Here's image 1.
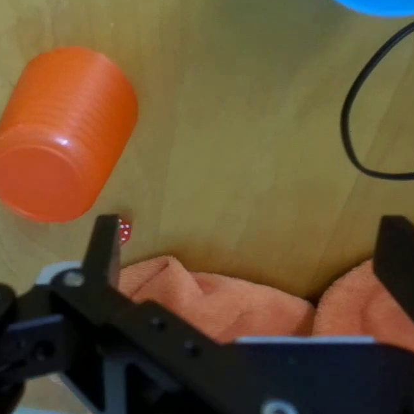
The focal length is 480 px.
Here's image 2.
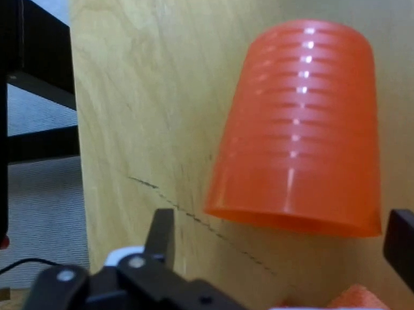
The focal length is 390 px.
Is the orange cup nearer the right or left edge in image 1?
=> left
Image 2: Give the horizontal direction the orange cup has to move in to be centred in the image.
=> left
